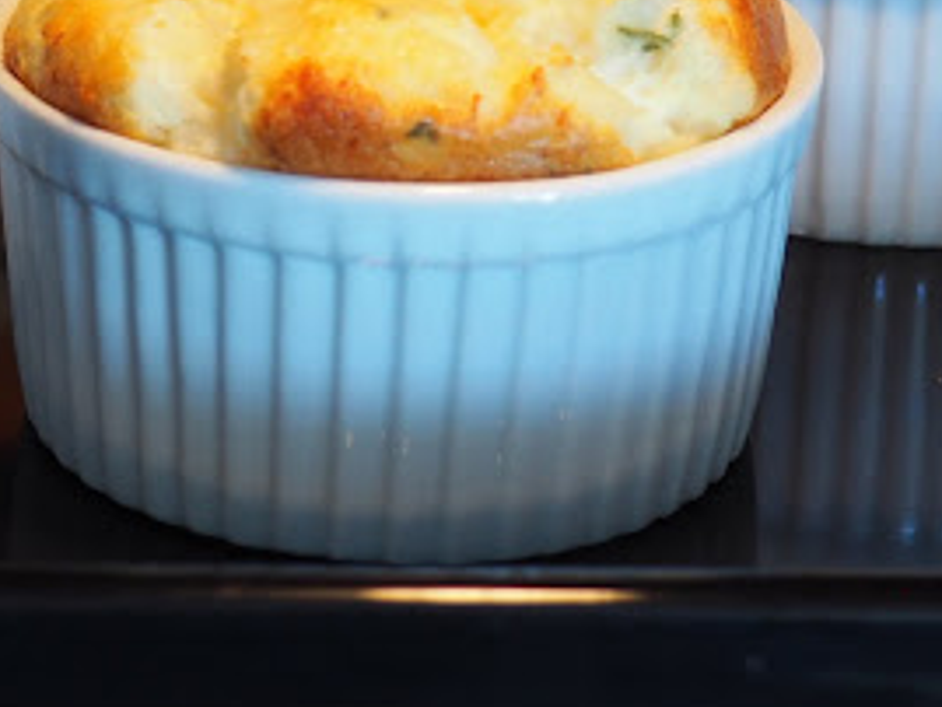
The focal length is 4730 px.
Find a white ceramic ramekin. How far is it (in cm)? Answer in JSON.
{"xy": [390, 334], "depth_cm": 50.2}
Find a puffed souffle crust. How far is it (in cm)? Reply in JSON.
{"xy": [404, 5], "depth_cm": 51.4}
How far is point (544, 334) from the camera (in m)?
0.505
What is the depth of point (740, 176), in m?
0.512
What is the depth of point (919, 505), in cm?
52.2
